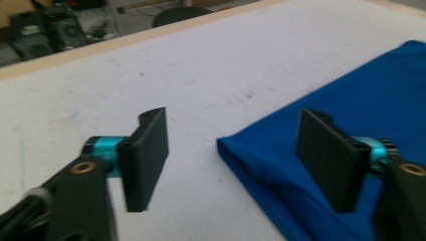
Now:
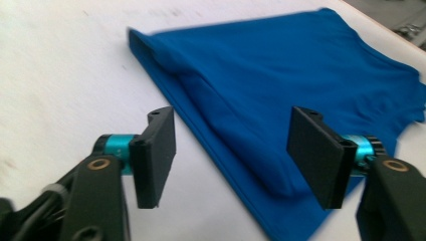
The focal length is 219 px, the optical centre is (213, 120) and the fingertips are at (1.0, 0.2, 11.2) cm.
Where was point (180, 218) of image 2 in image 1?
out of view
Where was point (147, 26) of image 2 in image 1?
[229, 122]
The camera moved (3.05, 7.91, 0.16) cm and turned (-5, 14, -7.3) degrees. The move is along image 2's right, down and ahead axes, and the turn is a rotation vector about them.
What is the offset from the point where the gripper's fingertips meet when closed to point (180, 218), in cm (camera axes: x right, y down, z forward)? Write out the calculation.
In image 1: out of view, so can't triangulate
Depth: about 12.5 cm
Right of the camera = (x - centre x) * depth / focal length = (180 - 213) * 12.5 / 219 = -1.9 cm
Down from the camera = (y - centre y) * depth / focal length = (218 - 120) * 12.5 / 219 = 5.6 cm
From the fingertips = (right, down, depth) - fingertips = (-1.9, 5.6, 12.5) - (1.0, 0.2, 11.2) = (-2.9, 5.4, 1.3) cm
Is that point where the fingertips would close? no
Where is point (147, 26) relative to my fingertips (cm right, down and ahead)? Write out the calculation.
In image 1: (229, 122)
Lens distortion: small
Corrected for the turn = (229, 122) rotated by (5, -14, 7.3) degrees = (176, 101)
Disparity in y = 101 - 26 = 75 px
Pixels from centre = 101 - 120 = -19 px
Depth = (focal length * move down - pixels from centre * move ahead) / disparity = (219 * 7.91 - (-19) * 0.16) / 75 = (1732.29 - (-3.04)) / 75 = 1735.33 / 75 = 23.1 cm
Right of the camera = (x - centre x) * depth / focal length = (147 - 213) * 23.1 / 219 = -7.0 cm
Down from the camera = (y - centre y) * depth / focal length = (26 - 120) * 23.1 / 219 = -9.9 cm
From the fingertips = (right, down, depth) - fingertips = (-7.0, -9.9, 23.1) - (1.0, 0.2, 11.2) = (-8.0, -10.1, 11.9) cm
Is that point where the fingertips would close? no
